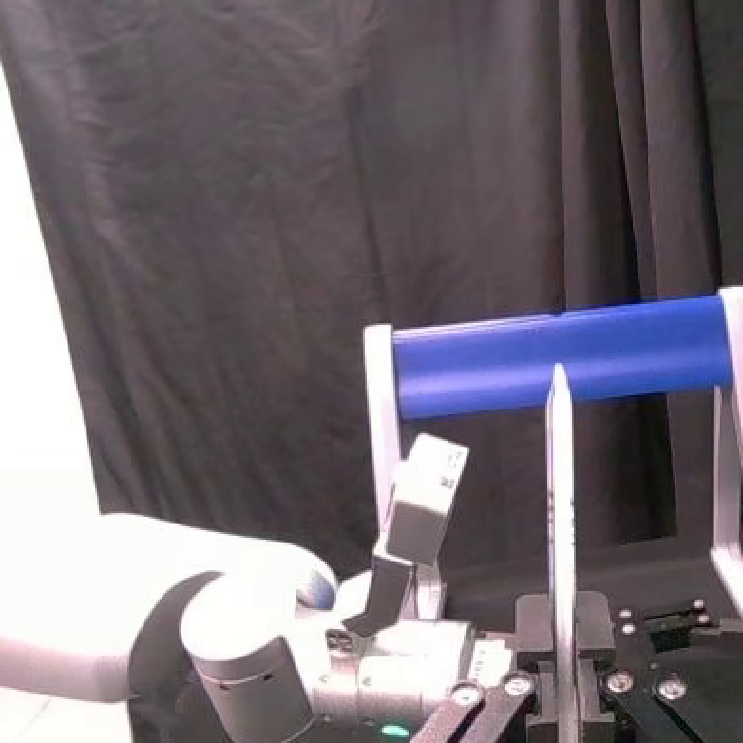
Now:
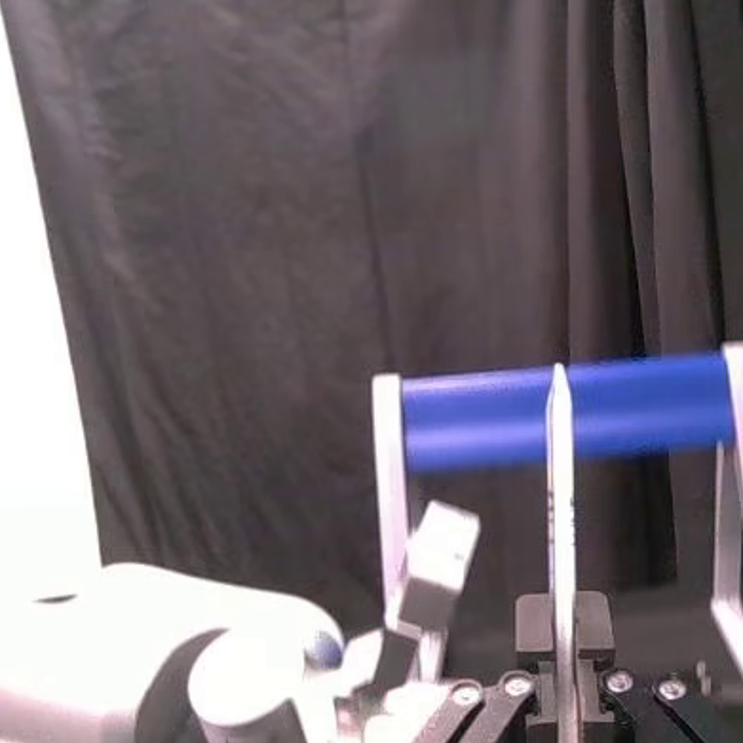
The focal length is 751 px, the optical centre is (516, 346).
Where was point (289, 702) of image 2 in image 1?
[282, 639]
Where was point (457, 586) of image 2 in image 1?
[444, 510]
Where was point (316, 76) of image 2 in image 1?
[303, 35]
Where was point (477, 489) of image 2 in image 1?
[477, 450]
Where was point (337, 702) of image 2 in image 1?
[330, 636]
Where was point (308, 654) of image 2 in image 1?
[301, 595]
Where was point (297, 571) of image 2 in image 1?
[299, 536]
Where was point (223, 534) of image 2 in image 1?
[224, 502]
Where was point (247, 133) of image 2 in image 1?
[236, 96]
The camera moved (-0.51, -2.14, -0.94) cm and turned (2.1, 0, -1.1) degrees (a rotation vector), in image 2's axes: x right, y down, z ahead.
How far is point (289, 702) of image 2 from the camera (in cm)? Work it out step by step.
Same point in image 1: (282, 639)
Lens distortion: small
Without the rotation = (282, 639) rotated by (-2.1, 0, 1.1) degrees = (273, 667)
Shift in y = 667 - 702 = -35 px
Pixels from centre = 667 - 346 = 321 px
Depth = (focal length × move down - pixels from centre × move ahead) / shift = (751 × (-2.14) - 321 × (-0.94)) / (-35) = (-1607.14 - (-301.74)) / (-35) = -1305.4 / (-35) = 37.3 cm
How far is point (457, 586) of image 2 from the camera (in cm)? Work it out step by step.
Same point in image 1: (444, 510)
Lens distortion: small
Without the rotation = (444, 510) rotated by (-2.1, 0, 1.1) degrees = (440, 538)
Shift in y = 538 - 586 = -48 px
Pixels from centre = 538 - 346 = 192 px
Depth = (focal length × move down - pixels from centre × move ahead) / shift = (751 × (-2.14) - 192 × (-0.94)) / (-48) = (-1607.14 - (-180.48)) / (-48) = -1426.66 / (-48) = 29.7 cm
